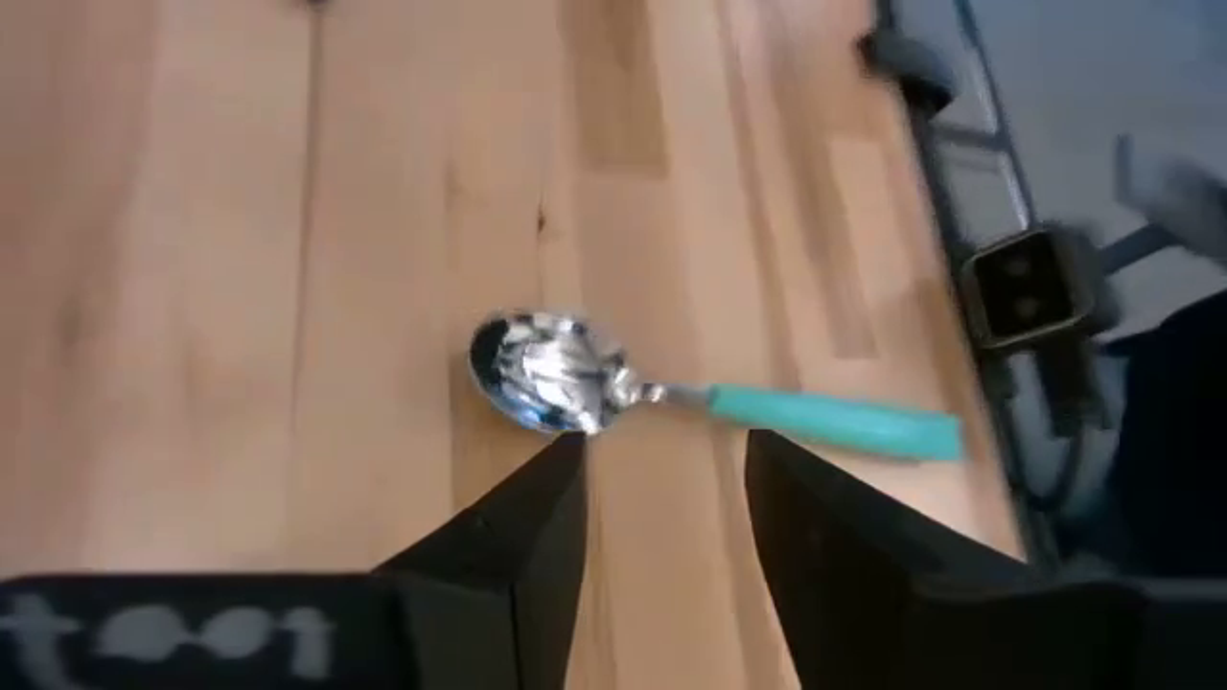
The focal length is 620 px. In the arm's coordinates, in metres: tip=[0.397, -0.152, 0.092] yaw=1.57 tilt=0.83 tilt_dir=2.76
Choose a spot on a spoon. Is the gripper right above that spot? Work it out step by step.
Spoon: at (556, 376)
Where the gripper would land: (529, 530)
Gap right in the picture: about 0.000 m
Gap up in the picture: about 0.044 m
Picture right, in the arm's axes = (cos(yaw), sin(yaw)) = (cos(1.57), sin(1.57)) = (0.001, 1.000)
Picture up, in the arm's axes = (-sin(yaw), cos(yaw)) = (-1.000, 0.001)
Move = gap right * picture right + gap up * picture up = 0.000 * (0.001, 1.000) + 0.044 * (-1.000, 0.001) = (-0.044, 0.000) m
Target = tip + move = (0.397, -0.152) + (-0.044, 0.000) = (0.353, -0.152) m
Length of the move = sqrt((-0.044)^2 + 0.000^2) = 0.044 m
Lined up (within 0.02 m)? 0.044 >= 0.02, so no
